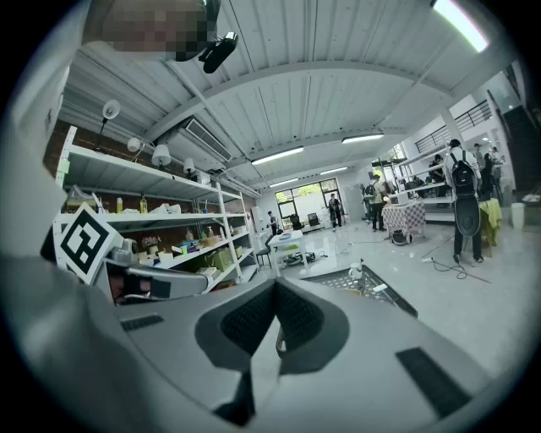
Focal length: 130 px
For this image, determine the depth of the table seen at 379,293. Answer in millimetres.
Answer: 514
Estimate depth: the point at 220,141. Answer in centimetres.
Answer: 222.0
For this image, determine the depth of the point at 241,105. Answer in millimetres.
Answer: 1513
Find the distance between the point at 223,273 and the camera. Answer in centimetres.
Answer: 159.5
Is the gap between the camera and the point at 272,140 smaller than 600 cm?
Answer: yes
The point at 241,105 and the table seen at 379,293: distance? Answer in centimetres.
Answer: 252.2
